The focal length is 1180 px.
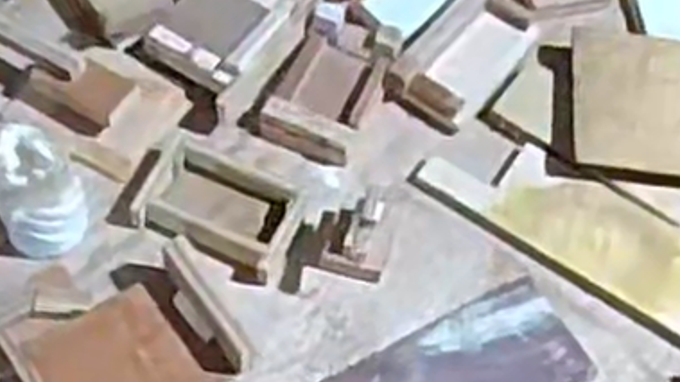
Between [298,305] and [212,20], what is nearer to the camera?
[298,305]

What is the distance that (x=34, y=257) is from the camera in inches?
34.90

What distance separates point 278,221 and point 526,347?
208 millimetres

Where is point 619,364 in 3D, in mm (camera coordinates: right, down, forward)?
(207, 129, 883)

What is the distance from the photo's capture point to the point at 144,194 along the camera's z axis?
0.913 m

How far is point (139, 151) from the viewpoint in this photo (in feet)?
3.073

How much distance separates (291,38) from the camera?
0.969 m

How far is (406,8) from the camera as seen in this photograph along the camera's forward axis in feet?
3.281

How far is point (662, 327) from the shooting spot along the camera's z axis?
0.879 m

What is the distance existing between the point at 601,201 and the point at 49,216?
0.432 metres

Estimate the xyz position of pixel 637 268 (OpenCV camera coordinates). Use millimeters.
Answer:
(226, 59, 907)

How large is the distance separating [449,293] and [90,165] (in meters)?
0.298

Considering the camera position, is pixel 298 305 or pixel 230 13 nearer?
pixel 298 305

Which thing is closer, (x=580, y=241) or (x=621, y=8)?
(x=580, y=241)

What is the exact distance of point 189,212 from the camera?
3.001 feet

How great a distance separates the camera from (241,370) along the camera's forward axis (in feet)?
2.775

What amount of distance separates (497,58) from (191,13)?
257mm

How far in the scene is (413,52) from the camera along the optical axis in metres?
0.974

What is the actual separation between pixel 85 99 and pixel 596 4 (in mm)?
442

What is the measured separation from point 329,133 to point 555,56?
7.88 inches

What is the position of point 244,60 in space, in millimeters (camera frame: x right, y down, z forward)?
(-76, -105, 945)
